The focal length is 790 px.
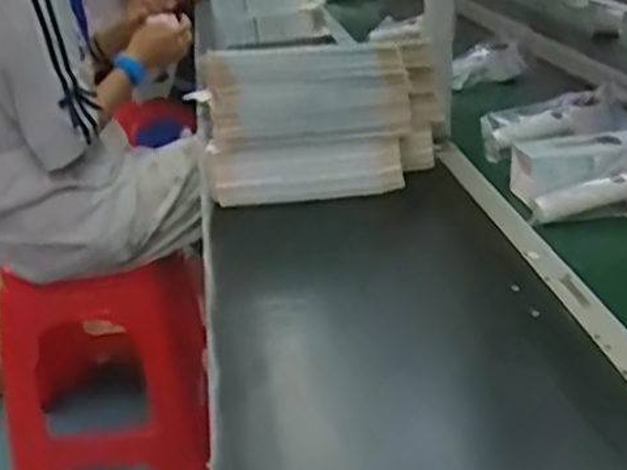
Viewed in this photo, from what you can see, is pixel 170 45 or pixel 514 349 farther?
pixel 170 45

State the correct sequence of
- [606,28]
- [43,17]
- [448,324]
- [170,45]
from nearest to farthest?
[448,324] < [43,17] < [170,45] < [606,28]

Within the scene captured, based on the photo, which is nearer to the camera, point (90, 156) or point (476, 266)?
point (476, 266)

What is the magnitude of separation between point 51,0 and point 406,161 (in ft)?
2.022

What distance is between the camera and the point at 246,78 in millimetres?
879

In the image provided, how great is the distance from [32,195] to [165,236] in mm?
210

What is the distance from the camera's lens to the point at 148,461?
143.7 centimetres

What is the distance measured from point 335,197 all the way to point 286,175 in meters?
0.065

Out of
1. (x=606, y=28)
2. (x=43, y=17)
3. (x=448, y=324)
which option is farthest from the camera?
(x=606, y=28)

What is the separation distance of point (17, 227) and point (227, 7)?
61.5 centimetres

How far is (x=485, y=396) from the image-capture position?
2.637ft

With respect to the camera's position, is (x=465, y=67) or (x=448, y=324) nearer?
(x=448, y=324)

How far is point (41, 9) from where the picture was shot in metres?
1.132

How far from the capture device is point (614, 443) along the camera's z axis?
80.0 centimetres

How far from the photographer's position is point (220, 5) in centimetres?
152.9

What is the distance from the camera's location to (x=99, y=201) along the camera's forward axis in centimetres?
118.1

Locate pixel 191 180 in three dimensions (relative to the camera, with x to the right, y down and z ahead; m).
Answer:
(-0.193, -0.086, 1.264)

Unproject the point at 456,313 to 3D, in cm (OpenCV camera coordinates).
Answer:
(14.2, 7.9, 78.2)

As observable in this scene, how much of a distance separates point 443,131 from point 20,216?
61.6 cm

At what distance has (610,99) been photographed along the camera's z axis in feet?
3.122

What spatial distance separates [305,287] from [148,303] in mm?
915

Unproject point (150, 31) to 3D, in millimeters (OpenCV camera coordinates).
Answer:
(-247, -309, 1218)

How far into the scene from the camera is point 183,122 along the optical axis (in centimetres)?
149.8
